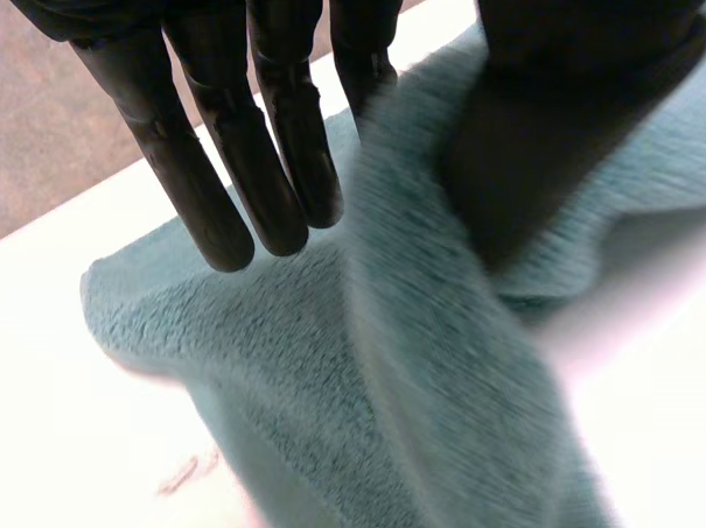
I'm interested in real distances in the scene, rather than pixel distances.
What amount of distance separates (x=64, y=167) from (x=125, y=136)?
0.087m

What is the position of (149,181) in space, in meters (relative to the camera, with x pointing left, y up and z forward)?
(0.244, 0.100, 0.550)

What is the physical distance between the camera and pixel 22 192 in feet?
1.957

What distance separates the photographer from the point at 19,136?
1.879ft

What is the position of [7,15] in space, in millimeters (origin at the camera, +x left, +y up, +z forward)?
(396, 285, 527)

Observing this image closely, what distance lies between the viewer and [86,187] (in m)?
0.627

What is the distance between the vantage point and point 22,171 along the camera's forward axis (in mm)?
588

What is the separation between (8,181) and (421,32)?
1.916 feet

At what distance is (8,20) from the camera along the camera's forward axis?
1.734 ft

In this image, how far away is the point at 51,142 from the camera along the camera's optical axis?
0.590m

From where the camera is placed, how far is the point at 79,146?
60.6 centimetres

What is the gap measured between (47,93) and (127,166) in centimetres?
12.3

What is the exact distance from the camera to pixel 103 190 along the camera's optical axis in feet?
1.912

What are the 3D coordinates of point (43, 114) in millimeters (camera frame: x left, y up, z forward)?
(390, 188, 576)

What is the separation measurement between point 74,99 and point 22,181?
0.413 ft

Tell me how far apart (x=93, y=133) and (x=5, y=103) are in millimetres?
96

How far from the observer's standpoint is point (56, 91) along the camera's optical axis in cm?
57.3
